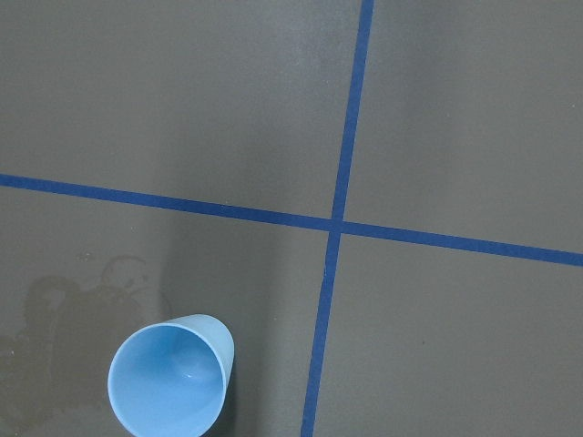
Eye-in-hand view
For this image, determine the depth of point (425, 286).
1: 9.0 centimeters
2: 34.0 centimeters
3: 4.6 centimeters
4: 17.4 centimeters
2
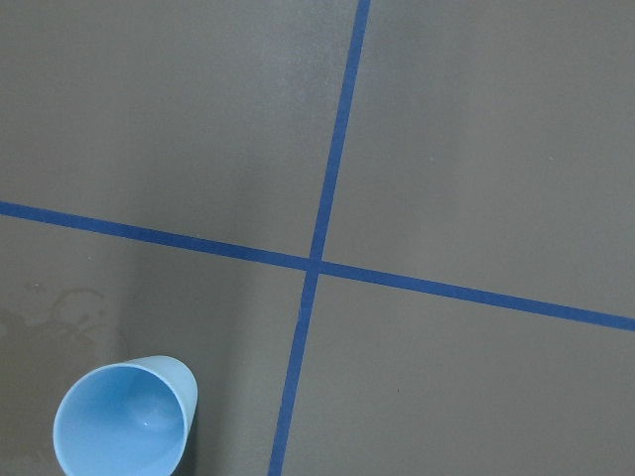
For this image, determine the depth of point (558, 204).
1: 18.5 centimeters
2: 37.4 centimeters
2
